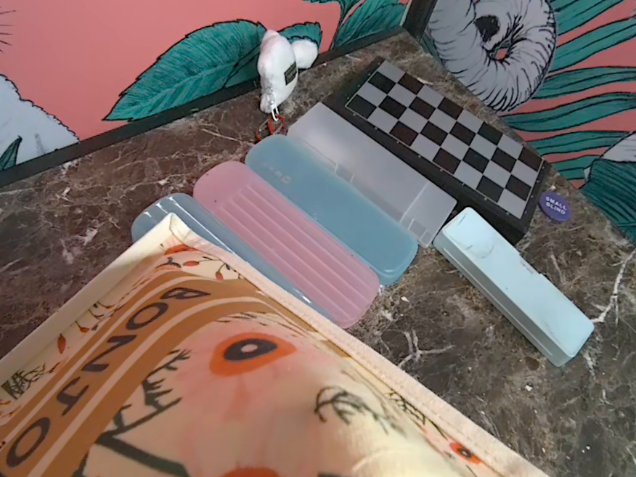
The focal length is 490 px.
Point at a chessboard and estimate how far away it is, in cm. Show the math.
Pixel: (480, 163)
Opposite edges: (351, 86), (536, 204)
Apparent size = sqrt((536 - 351)^2 + (204 - 86)^2) = 219 px
Actual size ≈ 28.1 cm
Depth = focal length * actual size / apparent size = 490 * 28.1 / 219 = 62.9 cm
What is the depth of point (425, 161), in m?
0.610
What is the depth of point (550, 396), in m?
0.530
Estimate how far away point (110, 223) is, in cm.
48.7
